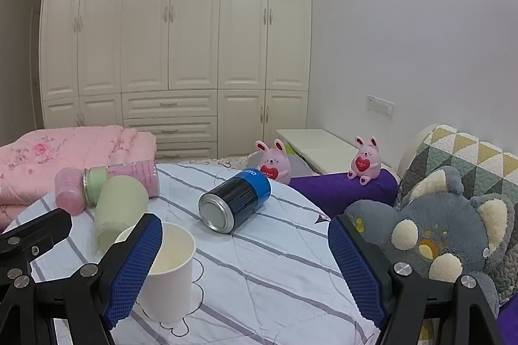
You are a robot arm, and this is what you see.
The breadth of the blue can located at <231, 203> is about 6.2 centimetres.
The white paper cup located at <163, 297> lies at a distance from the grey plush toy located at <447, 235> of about 66.6 centimetres.
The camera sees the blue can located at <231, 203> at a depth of 34.4 centimetres.
